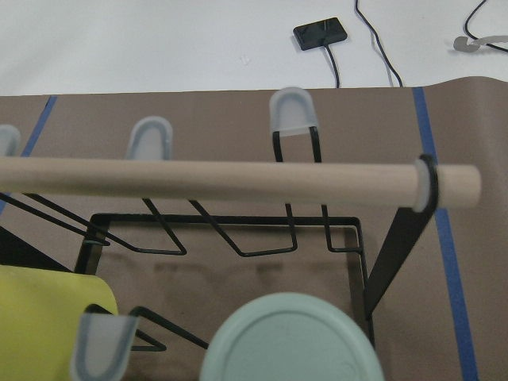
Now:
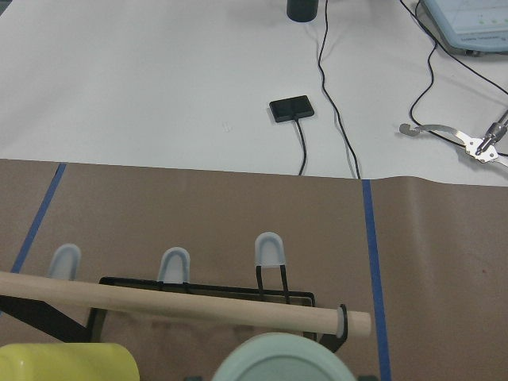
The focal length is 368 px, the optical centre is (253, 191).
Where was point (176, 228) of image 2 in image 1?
[183, 157]
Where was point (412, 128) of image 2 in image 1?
[469, 42]
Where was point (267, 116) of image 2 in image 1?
[291, 44]
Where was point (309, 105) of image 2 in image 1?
[341, 28]
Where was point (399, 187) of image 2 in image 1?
[465, 90]
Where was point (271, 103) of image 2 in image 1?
[295, 29]
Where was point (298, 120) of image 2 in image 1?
[328, 45]
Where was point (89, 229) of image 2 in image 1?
hidden
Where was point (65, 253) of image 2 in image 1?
[2, 135]
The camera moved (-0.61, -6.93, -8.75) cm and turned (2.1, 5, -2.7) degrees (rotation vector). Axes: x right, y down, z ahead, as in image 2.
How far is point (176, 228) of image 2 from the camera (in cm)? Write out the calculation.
In image 1: (183, 157)
Lens distortion: small
Without the rotation = (183, 157) rotated by (-2.1, -5, 2.7) degrees = (151, 166)
Parallax in y = 166 - 228 = -62 px
Pixels from centre = 166 - 191 = -25 px
Depth = (focal length * move down - pixels from centre * move ahead) / parallax = (368 * (-6.93) - (-25) * (-8.75)) / (-62) = (-2550.24 - 218.75) / (-62) = -2768.99 / (-62) = 44.7 cm
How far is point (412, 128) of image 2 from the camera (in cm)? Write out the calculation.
In image 1: (469, 42)
Lens distortion: small
Without the rotation = (469, 42) rotated by (-2.1, -5, 2.7) degrees = (431, 73)
Parallax in y = 73 - 128 = -55 px
Pixels from centre = 73 - 191 = -118 px
Depth = (focal length * move down - pixels from centre * move ahead) / parallax = (368 * (-6.93) - (-118) * (-8.75)) / (-55) = (-2550.24 - 1032.5) / (-55) = -3582.74 / (-55) = 65.1 cm
